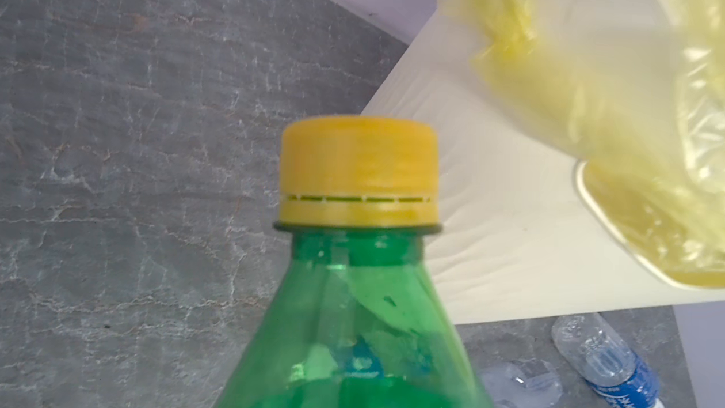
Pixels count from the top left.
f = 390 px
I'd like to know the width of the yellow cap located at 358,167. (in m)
0.018 meters
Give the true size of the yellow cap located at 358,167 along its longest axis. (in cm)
3.0 centimeters
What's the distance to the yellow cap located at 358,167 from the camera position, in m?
0.068 meters
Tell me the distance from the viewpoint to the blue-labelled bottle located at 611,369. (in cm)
45.7 centimeters
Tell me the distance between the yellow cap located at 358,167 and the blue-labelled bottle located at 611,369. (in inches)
20.8 inches
